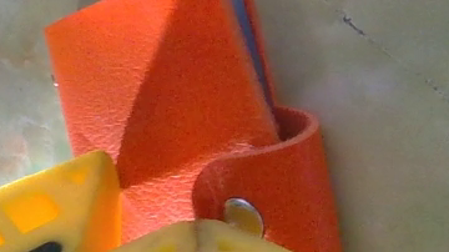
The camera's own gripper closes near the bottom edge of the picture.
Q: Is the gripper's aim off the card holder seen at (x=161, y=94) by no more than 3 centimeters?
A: Yes.
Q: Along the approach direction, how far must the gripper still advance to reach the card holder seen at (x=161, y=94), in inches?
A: Roughly 1.1 inches.
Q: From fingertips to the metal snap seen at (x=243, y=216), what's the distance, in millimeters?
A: Roughly 11 millimeters.
